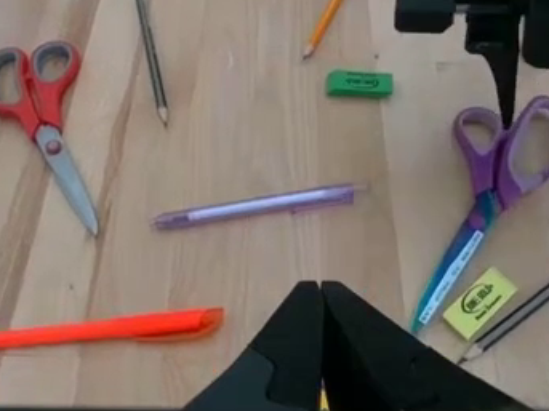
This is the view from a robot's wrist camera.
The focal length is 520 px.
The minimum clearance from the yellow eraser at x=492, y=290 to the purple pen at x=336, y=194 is 3 in.
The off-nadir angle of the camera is 31 deg.
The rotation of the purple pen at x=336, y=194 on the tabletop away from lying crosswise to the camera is 9 deg.
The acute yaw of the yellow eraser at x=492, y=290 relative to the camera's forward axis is 53 deg.
